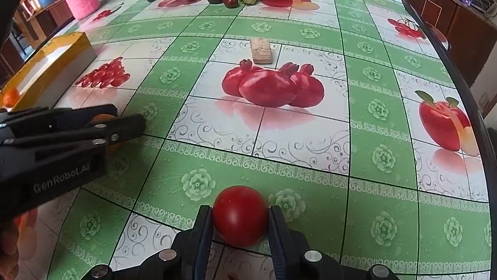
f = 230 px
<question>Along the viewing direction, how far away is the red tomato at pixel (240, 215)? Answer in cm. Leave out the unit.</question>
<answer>10.5</answer>
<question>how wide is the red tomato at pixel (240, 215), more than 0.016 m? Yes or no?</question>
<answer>Yes</answer>
